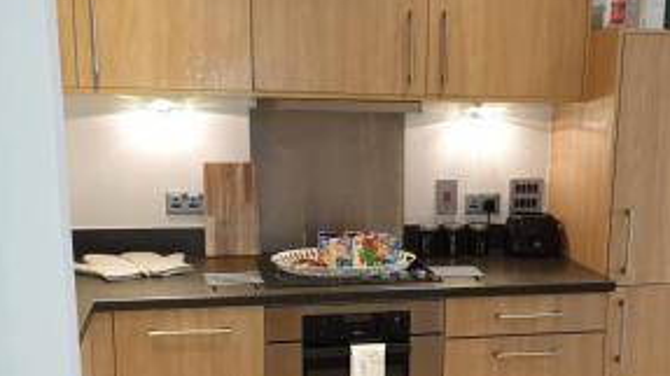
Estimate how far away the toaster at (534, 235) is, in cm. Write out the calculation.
Opposite edges: (506, 236), (563, 236)
Actual size ~ 22.5 cm
Size in pixels = 563 - 506 = 57 px
Focal length ~ 870 px
Depth = focal length * actual size / size in pixels = 870 * 22.5 / 57 = 343.4 cm
